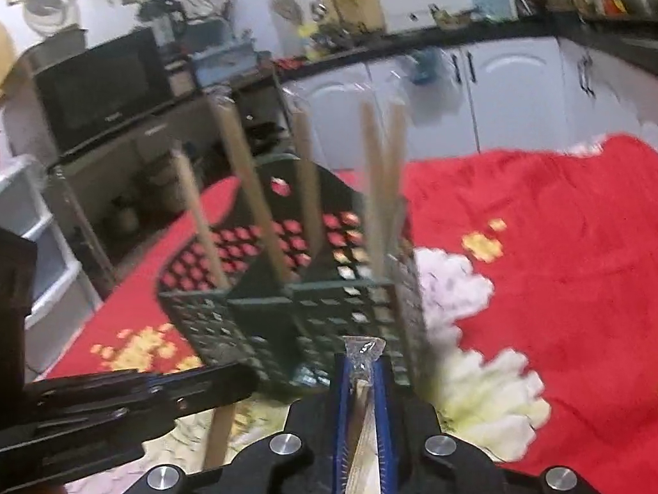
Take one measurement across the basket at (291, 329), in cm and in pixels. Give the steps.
Actual span ~ 16.5 cm
Edges: (287, 156), (294, 388)
Span in the image = sqrt((294 - 287)**2 + (388 - 156)**2) = 232 px
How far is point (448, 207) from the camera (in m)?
0.451
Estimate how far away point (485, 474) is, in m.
0.065
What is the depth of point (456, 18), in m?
1.572
